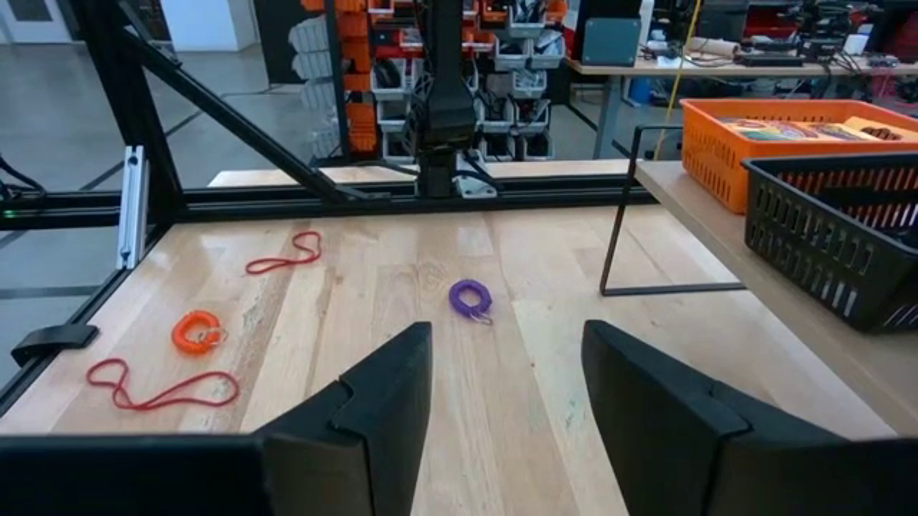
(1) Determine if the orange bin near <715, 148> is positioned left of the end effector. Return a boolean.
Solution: False
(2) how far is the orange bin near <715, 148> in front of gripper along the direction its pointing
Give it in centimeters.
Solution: Approx. 24.7 centimeters.
